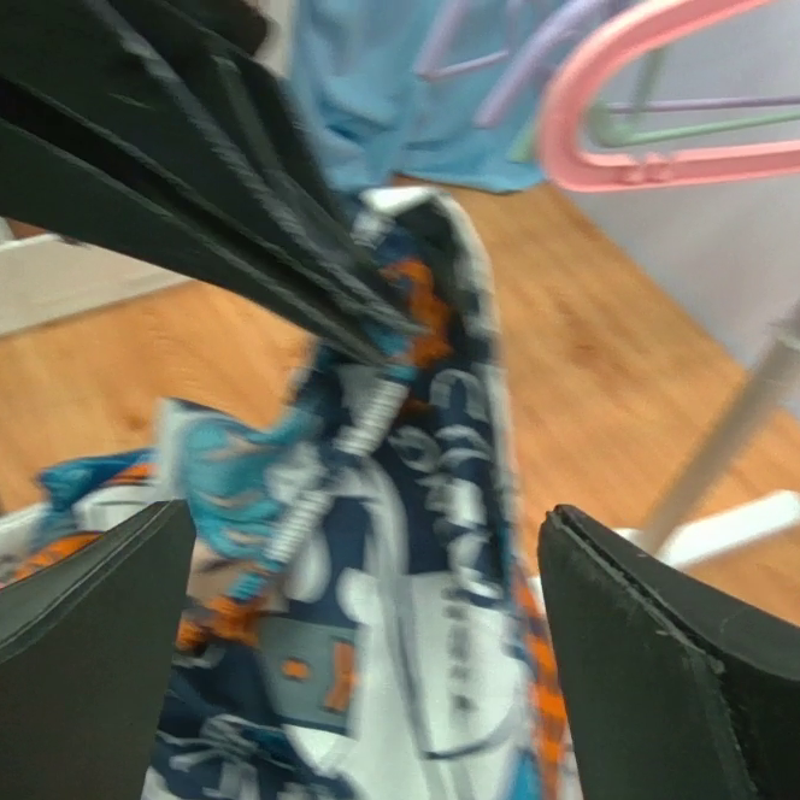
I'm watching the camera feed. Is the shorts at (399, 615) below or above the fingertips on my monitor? Below
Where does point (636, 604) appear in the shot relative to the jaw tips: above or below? Below
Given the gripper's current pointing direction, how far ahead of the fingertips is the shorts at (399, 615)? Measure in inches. About 0.5 in
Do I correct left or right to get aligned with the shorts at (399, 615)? Right
